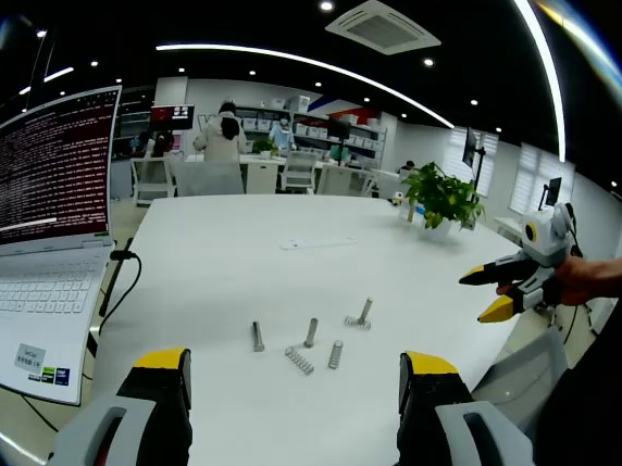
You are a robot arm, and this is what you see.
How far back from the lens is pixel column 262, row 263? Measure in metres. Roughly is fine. Depth: 0.56 metres.
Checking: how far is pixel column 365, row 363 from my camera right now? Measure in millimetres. That's 322 millimetres.
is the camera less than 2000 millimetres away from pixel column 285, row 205 Yes
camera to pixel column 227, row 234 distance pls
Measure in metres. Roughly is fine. It's about 0.69 metres away.
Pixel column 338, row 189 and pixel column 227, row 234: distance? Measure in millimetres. Just about 2806 millimetres.
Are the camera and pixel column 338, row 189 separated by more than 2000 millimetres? Yes
